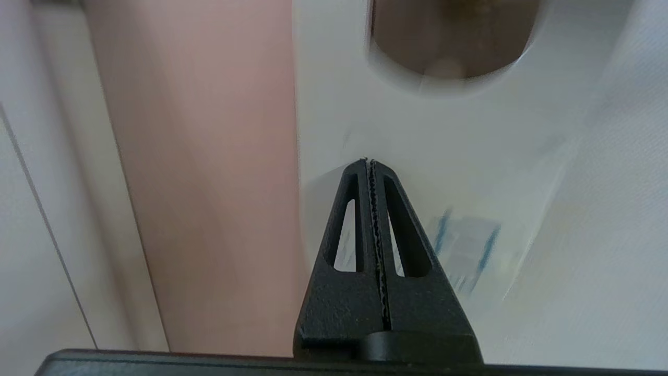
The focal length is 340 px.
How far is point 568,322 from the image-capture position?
19.9cm

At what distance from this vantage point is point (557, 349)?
0.21m

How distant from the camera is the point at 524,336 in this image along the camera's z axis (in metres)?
0.21

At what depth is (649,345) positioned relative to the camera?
0.598ft

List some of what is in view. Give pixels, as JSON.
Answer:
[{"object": "sign", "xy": [417, 136]}]
